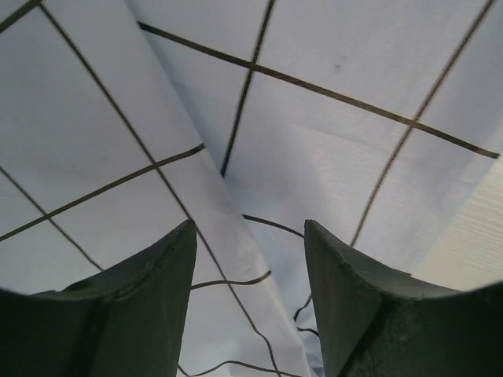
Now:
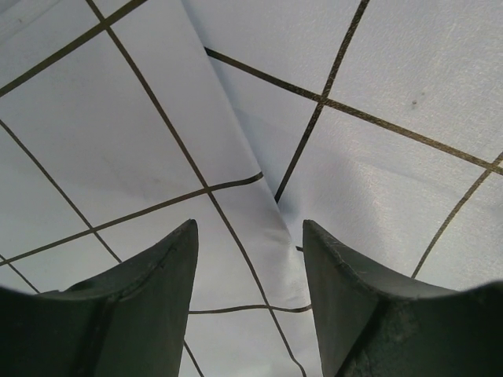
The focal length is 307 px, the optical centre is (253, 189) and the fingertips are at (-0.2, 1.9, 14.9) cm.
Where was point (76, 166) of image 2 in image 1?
[24, 151]
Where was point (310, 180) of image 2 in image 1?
[251, 146]
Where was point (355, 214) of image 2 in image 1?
[297, 175]
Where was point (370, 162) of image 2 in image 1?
[304, 125]
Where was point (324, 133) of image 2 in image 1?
[258, 98]
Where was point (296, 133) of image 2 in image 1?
[232, 100]
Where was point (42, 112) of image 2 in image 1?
out of view
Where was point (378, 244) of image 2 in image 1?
[321, 204]
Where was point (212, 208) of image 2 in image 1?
[161, 184]
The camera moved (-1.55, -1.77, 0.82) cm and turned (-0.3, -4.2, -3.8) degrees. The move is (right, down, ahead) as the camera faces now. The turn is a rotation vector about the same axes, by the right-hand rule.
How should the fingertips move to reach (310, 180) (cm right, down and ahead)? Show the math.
Match in image 1: (251, 146)
Lens distortion: small
Corrected for the turn = (251, 146) rotated by (0.3, 4.2, 3.8) degrees = (276, 145)
Disparity in y = 145 - 180 = -35 px
Pixels from centre = 145 - 189 = -44 px
Depth = (focal length * move down - pixels from centre * move ahead) / disparity = (307 * (-1.77) - (-44) * 0.82) / (-35) = (-543.39 - (-36.08)) / (-35) = -507.31 / (-35) = 14.5 cm
Right of the camera = (x - centre x) * depth / focal length = (310 - 253) * 14.5 / 307 = 2.7 cm
Down from the camera = (y - centre y) * depth / focal length = (180 - 189) * 14.5 / 307 = -0.4 cm
Offset = (right, down, depth) - fingertips = (2.7, -0.4, 14.5) - (-0.2, 1.9, 14.9) = (2.9, -2.3, -0.4) cm
Between the fingers? maybe
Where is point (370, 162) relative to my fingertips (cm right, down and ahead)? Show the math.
Match in image 1: (304, 125)
Lens distortion: small
Corrected for the turn = (304, 125) rotated by (0.3, 4.2, 3.8) degrees = (332, 127)
Disparity in x = 332 - 370 = -38 px
Pixels from centre = 332 - 253 = 79 px
Depth = (focal length * move right - pixels from centre * move ahead) / disparity = (307 * (-1.55) - 79 * 0.82) / (-38) = (-475.85 - 64.78) / (-38) = -540.63 / (-38) = 14.2 cm
Right of the camera = (x - centre x) * depth / focal length = (370 - 253) * 14.2 / 307 = 5.4 cm
Down from the camera = (y - centre y) * depth / focal length = (162 - 189) * 14.2 / 307 = -1.2 cm
Offset = (right, down, depth) - fingertips = (5.4, -1.2, 14.2) - (-0.2, 1.9, 14.9) = (5.6, -3.1, -0.7) cm
Between the fingers? no
